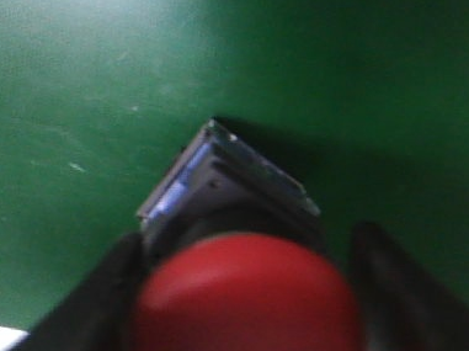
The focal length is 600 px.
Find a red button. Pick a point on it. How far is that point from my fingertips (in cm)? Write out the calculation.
Where the fingertips would meet: pixel (259, 277), depth ≈ 11.7 cm
Red button: pixel (249, 325), depth ≈ 8.4 cm
Ahead = object depth - fingertip depth = 8.4 - 11.7 = -3.3 cm
Right of the fingertips ≈ -0.2 cm
Down from the fingertips ≈ -0.2 cm
Straight-line distance = √(ahead² + right² + down²) = √((-3.3)² + (-0.2)² + (-0.2)²) = 3.3 cm
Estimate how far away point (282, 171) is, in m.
0.163
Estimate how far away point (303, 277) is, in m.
0.085
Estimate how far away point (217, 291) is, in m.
0.084
